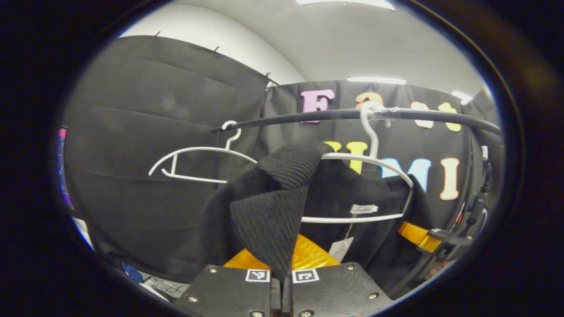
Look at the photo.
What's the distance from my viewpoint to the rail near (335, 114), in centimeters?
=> about 23.8 cm
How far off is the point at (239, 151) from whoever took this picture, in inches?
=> about 46.1 in
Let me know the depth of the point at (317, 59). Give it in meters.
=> about 2.423 m
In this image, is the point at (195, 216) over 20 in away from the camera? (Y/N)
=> Y
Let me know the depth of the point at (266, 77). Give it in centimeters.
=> about 147.0 cm
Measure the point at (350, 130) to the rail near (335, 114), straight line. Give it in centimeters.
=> about 89.8 cm
